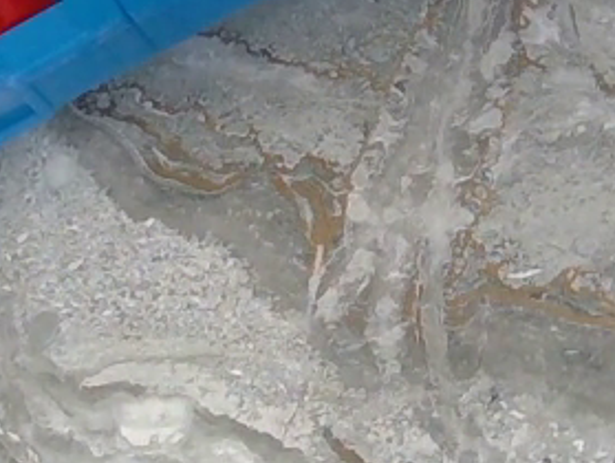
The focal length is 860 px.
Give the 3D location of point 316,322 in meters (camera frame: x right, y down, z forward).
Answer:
(0.002, 0.028, 0.276)

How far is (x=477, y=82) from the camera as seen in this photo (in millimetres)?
279

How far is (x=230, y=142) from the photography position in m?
0.29

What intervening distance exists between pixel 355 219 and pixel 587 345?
0.08 meters

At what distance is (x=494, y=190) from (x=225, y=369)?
0.335ft

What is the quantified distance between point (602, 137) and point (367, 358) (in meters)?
0.10

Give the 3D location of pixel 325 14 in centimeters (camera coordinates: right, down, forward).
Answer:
(0.6, -7.5, 29.3)

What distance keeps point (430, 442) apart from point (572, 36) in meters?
0.14

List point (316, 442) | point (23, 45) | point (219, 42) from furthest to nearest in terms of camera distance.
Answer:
point (219, 42) > point (316, 442) > point (23, 45)

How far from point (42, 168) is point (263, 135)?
8.1cm

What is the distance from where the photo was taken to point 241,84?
294 millimetres

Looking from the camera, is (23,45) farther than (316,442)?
No

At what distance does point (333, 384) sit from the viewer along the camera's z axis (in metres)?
0.27

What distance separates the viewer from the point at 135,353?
284 millimetres

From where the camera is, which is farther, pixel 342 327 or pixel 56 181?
pixel 56 181

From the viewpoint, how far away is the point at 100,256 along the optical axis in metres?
0.29

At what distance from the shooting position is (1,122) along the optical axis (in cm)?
27.1

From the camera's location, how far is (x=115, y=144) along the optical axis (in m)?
0.30

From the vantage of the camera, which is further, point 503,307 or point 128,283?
point 128,283

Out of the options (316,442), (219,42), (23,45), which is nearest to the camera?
(23,45)

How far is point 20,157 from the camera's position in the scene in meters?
0.30

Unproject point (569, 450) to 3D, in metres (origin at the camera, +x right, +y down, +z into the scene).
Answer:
(0.075, 0.063, 0.257)

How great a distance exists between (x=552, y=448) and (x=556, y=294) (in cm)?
4.5
